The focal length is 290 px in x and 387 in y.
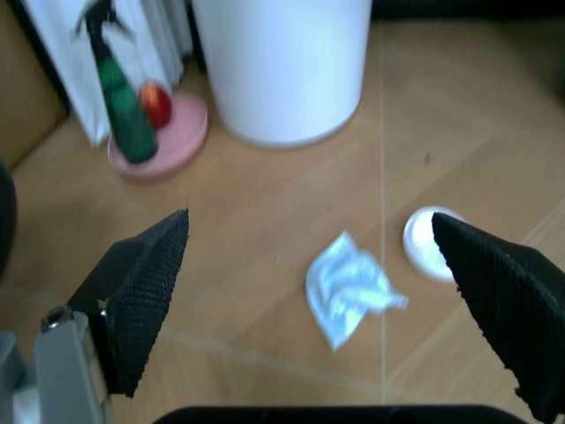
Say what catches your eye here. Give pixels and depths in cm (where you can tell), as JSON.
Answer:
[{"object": "crumpled pale wrapper", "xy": [348, 286]}, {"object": "green spray bottle", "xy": [124, 116], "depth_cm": 56.7}, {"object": "white round lid", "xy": [427, 243]}, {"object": "pink dish", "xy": [172, 142], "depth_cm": 65.6}]

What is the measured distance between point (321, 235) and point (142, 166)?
1.318ft

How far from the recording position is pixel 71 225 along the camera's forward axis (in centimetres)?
57.6

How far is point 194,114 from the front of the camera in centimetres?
70.3

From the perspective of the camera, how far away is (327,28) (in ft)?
1.626

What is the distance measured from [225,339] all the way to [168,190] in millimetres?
287

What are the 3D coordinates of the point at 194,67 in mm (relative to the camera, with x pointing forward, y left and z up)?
(852, 249, 329)

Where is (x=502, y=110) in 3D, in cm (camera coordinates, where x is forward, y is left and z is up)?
(64.2, -51.3, 17.7)

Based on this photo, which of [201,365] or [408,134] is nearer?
[201,365]

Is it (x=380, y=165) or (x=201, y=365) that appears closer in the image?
(x=201, y=365)

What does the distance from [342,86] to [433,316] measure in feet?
1.160

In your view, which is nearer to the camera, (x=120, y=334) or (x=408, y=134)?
(x=120, y=334)

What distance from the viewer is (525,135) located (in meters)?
0.594

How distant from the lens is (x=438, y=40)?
82.6 cm

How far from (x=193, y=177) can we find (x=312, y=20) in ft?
1.096

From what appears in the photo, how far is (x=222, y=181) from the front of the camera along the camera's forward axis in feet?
1.987

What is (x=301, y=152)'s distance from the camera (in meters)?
0.632

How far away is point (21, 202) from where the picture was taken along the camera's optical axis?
61.2cm
